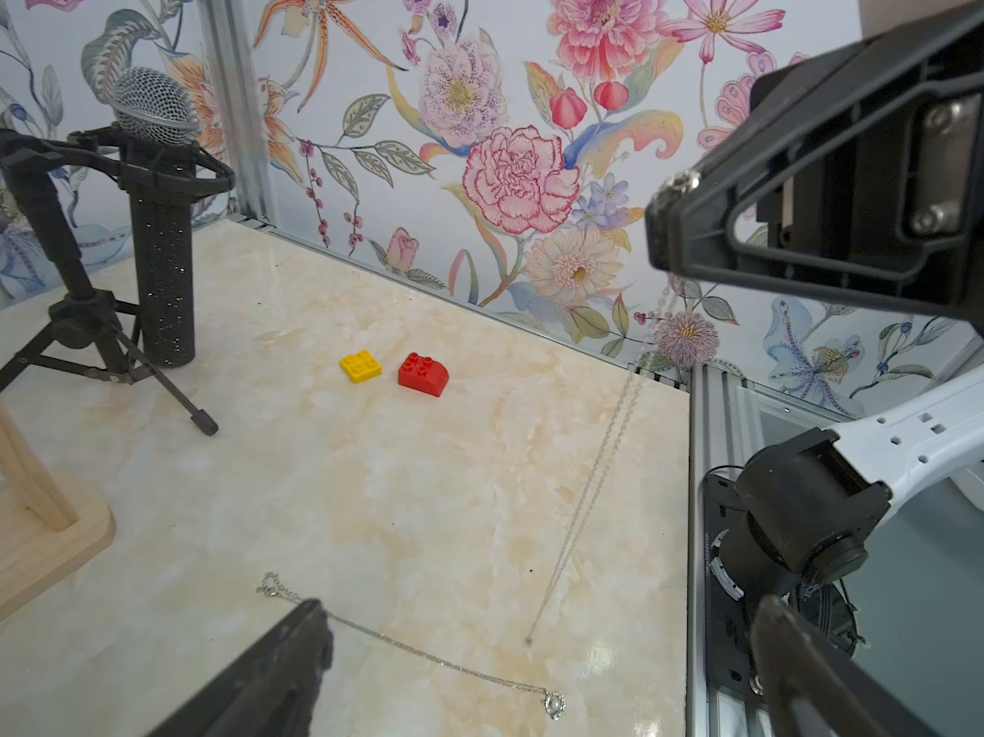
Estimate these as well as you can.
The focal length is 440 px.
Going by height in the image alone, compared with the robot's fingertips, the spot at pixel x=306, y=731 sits lower.
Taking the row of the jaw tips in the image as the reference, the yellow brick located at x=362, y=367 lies above it.
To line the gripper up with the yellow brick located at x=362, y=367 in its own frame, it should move 0.196 m left and 0.116 m down.
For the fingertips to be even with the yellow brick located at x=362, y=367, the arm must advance 0.363 m.
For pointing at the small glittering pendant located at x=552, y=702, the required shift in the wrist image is down.
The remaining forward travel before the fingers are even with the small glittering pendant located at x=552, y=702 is 0.111 m.
